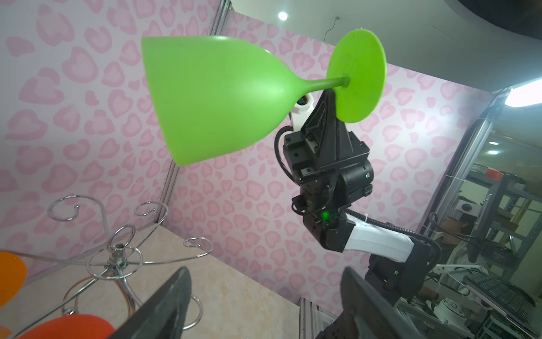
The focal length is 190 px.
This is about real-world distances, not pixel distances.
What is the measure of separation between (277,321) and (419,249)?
50.6 centimetres

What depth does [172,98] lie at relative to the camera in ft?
0.342

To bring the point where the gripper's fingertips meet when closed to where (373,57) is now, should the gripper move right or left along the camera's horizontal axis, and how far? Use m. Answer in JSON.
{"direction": "right", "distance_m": 0.089}

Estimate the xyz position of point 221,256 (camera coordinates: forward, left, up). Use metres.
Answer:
(0.880, 0.195, -0.375)

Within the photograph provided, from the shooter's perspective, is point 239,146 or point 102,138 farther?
point 102,138

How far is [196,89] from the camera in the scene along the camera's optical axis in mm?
108

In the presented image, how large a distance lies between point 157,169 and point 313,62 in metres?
0.756

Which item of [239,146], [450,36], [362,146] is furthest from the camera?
[450,36]

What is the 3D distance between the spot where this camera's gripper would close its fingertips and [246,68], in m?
0.114

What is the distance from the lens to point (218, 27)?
779 mm

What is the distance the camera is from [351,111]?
7.20 inches

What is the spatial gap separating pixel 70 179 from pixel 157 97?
612 millimetres

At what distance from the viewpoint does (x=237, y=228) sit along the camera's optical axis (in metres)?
0.859

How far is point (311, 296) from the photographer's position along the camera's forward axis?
80.3 cm

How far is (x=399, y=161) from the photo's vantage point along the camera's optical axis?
0.707 metres

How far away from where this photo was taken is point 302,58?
759mm

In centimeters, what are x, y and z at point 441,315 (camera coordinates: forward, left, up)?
(103.8, -97.6, -75.0)

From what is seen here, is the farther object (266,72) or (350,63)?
(350,63)

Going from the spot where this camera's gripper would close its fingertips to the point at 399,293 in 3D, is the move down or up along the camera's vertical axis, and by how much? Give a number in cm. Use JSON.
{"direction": "down", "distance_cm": 19.3}

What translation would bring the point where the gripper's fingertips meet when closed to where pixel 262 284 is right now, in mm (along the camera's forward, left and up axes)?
(750, 6, -426)

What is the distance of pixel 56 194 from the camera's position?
0.487 metres

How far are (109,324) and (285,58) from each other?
846 mm

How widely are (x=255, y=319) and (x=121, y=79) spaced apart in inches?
31.34

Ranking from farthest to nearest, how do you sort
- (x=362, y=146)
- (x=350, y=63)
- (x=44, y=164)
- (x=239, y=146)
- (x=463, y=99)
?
(x=463, y=99) → (x=44, y=164) → (x=362, y=146) → (x=350, y=63) → (x=239, y=146)

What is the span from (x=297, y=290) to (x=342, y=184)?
2.251ft

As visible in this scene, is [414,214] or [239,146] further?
[414,214]

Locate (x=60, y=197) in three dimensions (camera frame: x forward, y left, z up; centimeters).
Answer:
(49.7, 53.5, -6.7)
